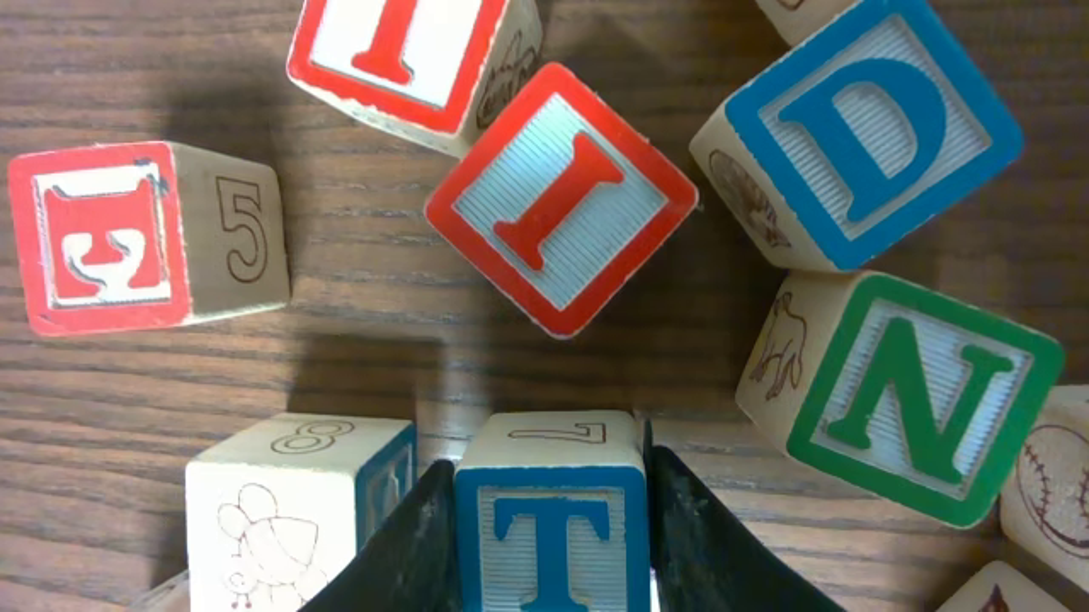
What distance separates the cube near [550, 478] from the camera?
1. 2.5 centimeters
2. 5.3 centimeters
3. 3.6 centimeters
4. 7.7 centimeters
4
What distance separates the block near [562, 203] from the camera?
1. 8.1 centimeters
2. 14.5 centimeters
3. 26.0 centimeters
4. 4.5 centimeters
1
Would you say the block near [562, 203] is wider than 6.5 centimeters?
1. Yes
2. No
2
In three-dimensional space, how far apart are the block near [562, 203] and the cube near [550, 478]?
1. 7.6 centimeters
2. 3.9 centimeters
2
